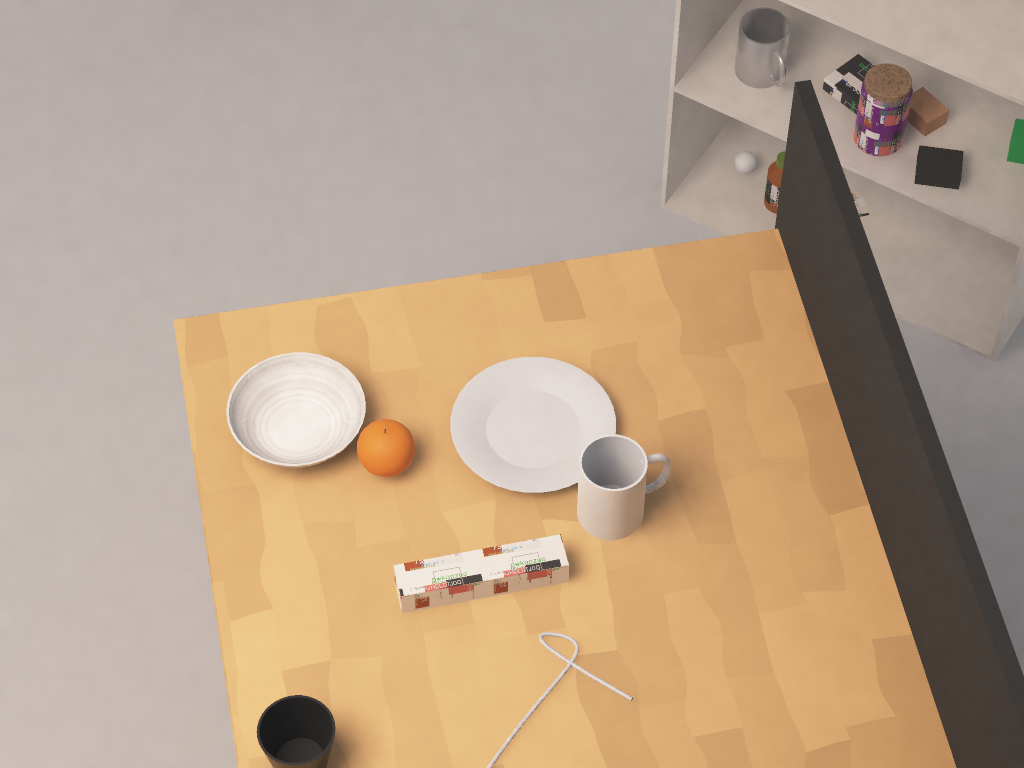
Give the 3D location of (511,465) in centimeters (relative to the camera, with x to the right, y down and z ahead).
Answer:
(-0.1, 10.0, 304.7)

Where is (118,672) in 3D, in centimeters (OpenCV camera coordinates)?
(-59.7, 43.7, 377.1)

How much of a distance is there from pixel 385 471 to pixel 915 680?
0.676 meters

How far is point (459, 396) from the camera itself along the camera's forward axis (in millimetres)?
3094

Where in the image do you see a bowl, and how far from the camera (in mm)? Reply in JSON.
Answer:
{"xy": [296, 409], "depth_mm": 3097}

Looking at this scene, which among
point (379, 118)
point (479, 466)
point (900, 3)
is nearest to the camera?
point (479, 466)

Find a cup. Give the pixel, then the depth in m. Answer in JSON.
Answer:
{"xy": [296, 732], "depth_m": 2.821}

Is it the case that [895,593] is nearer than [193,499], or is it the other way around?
[895,593]

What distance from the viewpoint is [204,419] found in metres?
3.093

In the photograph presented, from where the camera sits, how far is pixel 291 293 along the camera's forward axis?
13.774 feet

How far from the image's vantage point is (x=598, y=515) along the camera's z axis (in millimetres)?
2952

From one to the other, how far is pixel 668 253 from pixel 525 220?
1065mm

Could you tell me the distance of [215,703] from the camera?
3741 mm

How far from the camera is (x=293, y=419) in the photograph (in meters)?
3.088

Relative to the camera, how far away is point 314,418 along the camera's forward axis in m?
3.089

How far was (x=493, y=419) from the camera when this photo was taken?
3089mm

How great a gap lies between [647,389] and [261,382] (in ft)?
1.583

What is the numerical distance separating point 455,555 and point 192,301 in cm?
138.5

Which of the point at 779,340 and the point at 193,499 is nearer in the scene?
the point at 779,340
